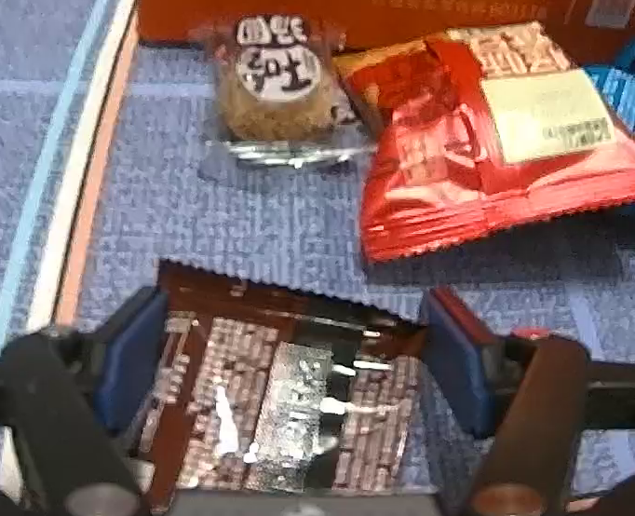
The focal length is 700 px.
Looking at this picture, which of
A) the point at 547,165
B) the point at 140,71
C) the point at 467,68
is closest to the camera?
the point at 547,165

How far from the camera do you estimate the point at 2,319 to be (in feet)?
0.59

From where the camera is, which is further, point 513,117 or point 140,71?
point 140,71

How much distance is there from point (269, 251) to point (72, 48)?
12.3 cm

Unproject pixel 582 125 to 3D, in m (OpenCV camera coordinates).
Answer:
(0.077, -0.037, 0.190)

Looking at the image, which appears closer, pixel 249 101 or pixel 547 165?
pixel 547 165

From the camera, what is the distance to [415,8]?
0.812 ft

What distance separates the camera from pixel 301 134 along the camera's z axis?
0.21m

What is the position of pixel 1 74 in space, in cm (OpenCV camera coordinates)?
(-12.1, -6.6, 23.9)

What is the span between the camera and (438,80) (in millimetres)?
206

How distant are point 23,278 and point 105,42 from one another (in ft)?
0.37

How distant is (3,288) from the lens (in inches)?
7.28

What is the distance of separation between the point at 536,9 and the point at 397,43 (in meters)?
0.06

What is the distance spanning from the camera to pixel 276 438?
0.15 m

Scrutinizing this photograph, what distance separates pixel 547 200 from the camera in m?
0.18

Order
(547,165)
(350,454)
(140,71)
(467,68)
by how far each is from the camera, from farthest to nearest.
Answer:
1. (140,71)
2. (467,68)
3. (547,165)
4. (350,454)

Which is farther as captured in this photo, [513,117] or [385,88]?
[385,88]

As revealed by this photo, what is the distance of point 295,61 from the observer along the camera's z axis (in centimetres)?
21.4

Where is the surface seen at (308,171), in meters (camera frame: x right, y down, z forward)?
(-0.003, -0.028, 0.226)

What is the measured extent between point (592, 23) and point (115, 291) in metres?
0.21

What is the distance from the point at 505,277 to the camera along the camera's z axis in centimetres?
20.8

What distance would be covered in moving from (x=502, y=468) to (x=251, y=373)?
8.8 centimetres

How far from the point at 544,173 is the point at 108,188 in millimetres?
132
